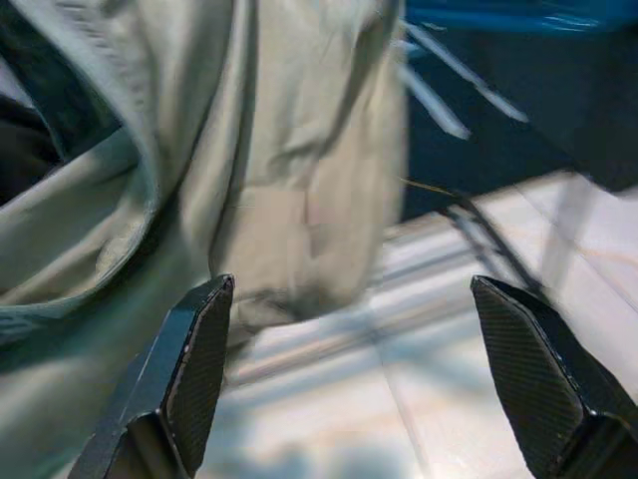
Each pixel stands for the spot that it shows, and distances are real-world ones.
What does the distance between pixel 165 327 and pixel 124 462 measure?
2.6cm

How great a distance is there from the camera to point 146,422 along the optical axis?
66 mm

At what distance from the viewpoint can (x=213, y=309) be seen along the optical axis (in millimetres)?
94

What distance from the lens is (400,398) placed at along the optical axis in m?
0.776

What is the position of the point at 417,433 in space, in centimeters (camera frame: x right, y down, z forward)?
(18.0, 37.1, 73.3)

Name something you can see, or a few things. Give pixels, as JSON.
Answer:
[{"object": "garment", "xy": [300, 180]}]

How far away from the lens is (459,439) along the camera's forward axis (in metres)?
0.715

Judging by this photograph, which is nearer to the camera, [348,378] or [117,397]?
[117,397]

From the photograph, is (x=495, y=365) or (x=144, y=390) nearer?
(x=144, y=390)

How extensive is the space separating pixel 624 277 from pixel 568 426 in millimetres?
984

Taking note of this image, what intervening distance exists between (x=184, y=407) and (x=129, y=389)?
0.41 inches

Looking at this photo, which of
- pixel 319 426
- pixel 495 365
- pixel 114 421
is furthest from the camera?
pixel 319 426

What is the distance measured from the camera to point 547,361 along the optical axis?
77 mm

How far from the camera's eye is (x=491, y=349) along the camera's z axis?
0.338ft

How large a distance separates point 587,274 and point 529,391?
3.148 ft

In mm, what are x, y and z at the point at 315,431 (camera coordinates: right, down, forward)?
(-6, 385, 768)

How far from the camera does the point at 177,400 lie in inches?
2.81

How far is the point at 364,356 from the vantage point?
83.6 centimetres
